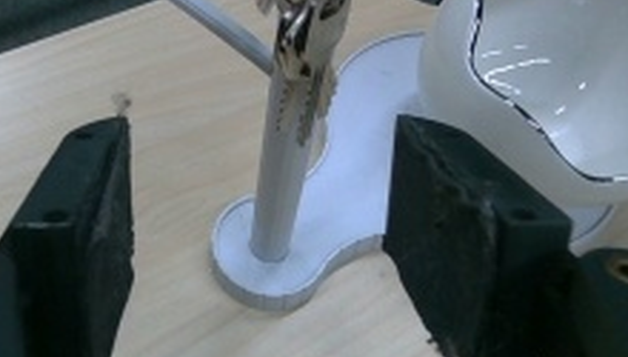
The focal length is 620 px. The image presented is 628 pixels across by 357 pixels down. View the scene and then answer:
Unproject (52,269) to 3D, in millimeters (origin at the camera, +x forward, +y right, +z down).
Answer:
(69, -30, 11)

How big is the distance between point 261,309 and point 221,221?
0.154 feet

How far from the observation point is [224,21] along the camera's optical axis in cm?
20.2

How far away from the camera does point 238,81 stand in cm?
38.8

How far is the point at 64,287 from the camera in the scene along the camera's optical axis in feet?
0.229

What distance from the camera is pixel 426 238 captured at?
0.309 ft

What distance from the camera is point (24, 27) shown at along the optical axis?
119.5 cm

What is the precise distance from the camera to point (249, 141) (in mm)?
363

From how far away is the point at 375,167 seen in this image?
345mm

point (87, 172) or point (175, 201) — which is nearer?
point (87, 172)

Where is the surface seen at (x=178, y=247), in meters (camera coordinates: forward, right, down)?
(0.318, -0.071, 0.035)

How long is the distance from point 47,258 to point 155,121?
0.303 meters

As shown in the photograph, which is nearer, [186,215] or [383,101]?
[186,215]

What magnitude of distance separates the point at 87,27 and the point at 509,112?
27.7cm

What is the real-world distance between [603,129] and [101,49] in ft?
0.986

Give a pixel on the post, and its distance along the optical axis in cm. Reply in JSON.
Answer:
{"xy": [281, 167], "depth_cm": 24.9}

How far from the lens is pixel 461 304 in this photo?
85mm

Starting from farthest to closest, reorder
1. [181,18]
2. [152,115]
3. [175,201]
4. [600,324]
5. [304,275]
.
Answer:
[181,18] → [152,115] → [175,201] → [304,275] → [600,324]
